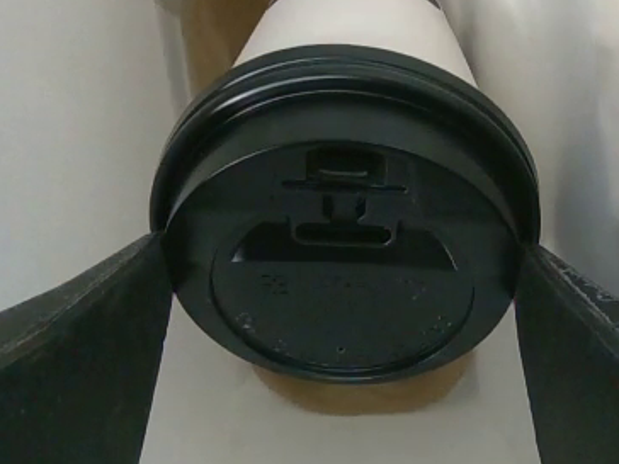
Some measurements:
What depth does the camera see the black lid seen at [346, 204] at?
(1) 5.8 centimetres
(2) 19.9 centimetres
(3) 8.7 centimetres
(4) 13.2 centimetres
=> 4
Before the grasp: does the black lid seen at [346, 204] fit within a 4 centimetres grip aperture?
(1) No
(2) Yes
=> 1
